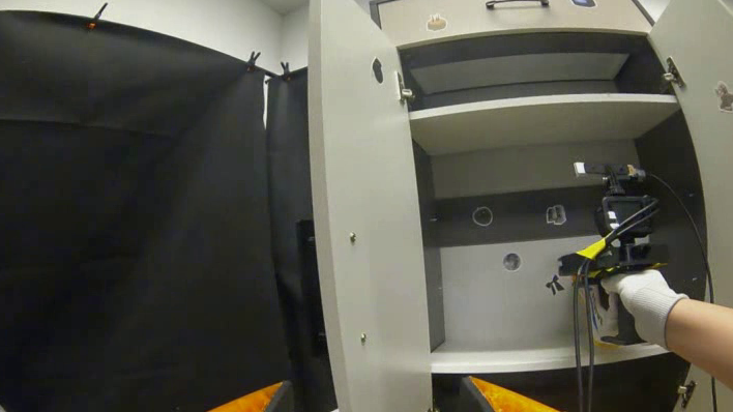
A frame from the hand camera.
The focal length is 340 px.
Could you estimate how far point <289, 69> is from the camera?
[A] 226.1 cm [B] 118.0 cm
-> [B] 118.0 cm
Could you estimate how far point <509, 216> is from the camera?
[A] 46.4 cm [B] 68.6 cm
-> [B] 68.6 cm
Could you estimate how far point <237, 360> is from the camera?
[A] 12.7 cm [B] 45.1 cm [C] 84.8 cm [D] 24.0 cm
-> [C] 84.8 cm
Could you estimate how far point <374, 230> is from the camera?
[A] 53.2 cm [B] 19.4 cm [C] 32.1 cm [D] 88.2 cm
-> [C] 32.1 cm
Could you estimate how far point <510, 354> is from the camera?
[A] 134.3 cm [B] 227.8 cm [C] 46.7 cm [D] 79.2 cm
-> [C] 46.7 cm
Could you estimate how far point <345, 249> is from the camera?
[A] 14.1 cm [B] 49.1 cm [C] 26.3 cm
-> [C] 26.3 cm
